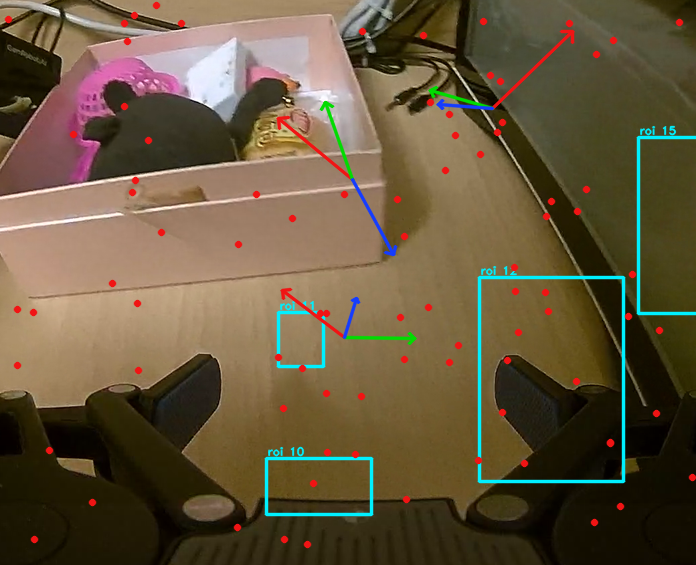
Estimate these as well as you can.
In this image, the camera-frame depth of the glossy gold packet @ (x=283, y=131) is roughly 26.4 cm.
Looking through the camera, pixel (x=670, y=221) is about 15.6 cm away.
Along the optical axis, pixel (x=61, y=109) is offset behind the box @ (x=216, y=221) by 5.3 cm.
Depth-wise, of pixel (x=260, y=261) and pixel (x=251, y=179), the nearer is pixel (x=251, y=179).
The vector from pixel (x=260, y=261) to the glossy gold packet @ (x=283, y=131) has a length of 7.6 cm.
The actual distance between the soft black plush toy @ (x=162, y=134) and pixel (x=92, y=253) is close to 6.7 cm.
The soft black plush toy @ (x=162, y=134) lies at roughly 21.5 cm from the camera.
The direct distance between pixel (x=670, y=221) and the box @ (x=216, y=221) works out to 18.9 cm.
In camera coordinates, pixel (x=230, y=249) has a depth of 23.2 cm.
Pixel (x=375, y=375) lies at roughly 21.1 cm from the camera.
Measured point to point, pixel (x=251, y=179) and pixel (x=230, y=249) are 4.1 cm apart.
